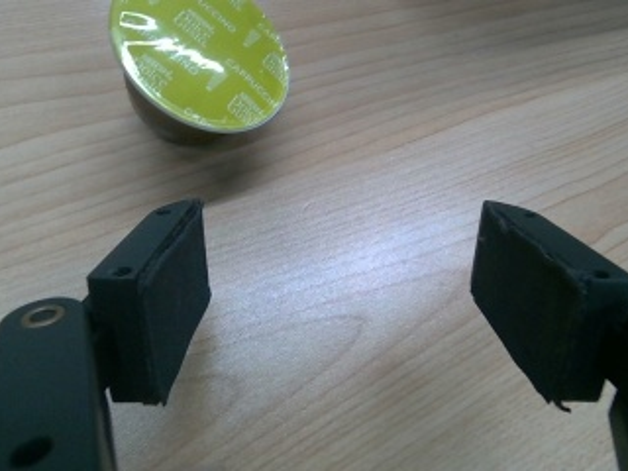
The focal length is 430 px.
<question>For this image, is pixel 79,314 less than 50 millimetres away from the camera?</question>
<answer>no</answer>
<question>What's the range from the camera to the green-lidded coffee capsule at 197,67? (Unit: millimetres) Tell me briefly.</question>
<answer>119 millimetres.</answer>
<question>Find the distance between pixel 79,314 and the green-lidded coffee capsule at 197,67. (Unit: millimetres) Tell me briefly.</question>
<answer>Somewhere around 80 millimetres.</answer>
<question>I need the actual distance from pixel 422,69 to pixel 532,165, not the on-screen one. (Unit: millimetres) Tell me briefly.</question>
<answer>63 millimetres</answer>
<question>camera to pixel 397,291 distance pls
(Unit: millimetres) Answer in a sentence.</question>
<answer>I'd say 132 millimetres.</answer>
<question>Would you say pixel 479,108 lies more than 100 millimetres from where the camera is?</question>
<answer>yes</answer>
